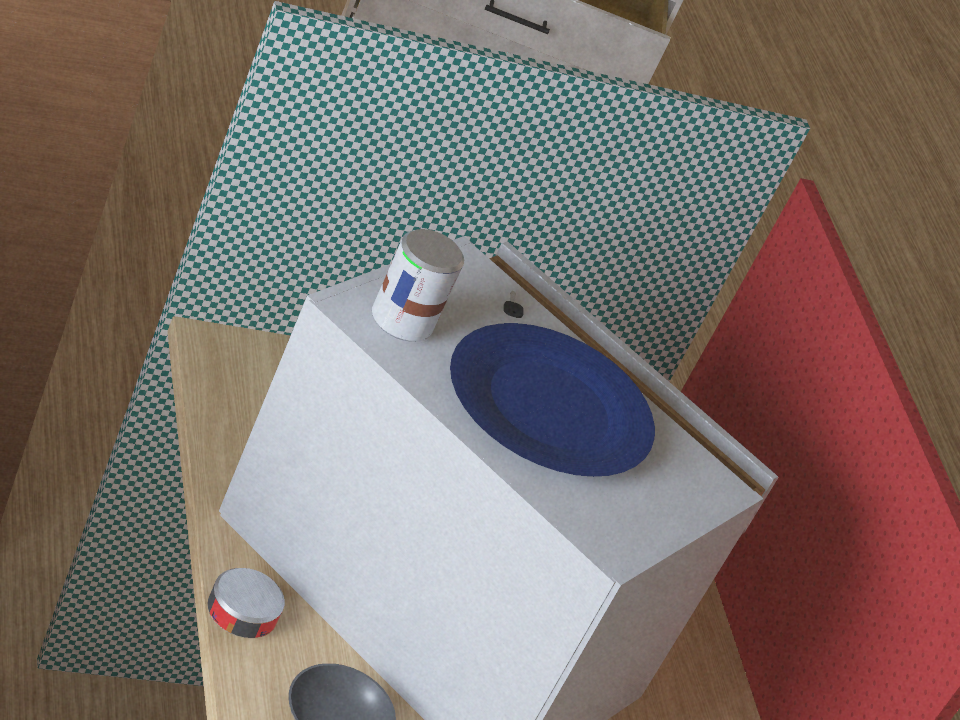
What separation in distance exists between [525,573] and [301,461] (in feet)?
1.09

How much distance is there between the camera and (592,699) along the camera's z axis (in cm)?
256.2

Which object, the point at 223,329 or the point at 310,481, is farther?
the point at 223,329

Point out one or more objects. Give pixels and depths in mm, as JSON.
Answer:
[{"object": "plate", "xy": [552, 399], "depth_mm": 2516}, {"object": "can", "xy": [245, 603], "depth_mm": 2560}]

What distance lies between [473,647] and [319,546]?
0.783 ft

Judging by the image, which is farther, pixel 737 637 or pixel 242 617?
pixel 737 637

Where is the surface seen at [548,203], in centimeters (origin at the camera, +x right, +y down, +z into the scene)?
(9.0, -20.6, 293.6)

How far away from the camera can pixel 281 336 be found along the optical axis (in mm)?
3006

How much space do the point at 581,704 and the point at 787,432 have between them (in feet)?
1.87

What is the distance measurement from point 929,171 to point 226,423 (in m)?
3.20

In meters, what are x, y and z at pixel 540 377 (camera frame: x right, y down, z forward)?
(0.069, 0.020, 2.539)

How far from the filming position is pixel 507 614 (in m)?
2.44

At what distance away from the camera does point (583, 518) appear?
93.93 inches

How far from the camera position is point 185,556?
327.0 centimetres

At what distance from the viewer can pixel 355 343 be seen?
247.0 cm

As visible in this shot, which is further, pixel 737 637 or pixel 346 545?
pixel 737 637

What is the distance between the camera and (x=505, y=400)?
2.48 m

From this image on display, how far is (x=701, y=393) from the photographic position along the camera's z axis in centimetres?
318.0
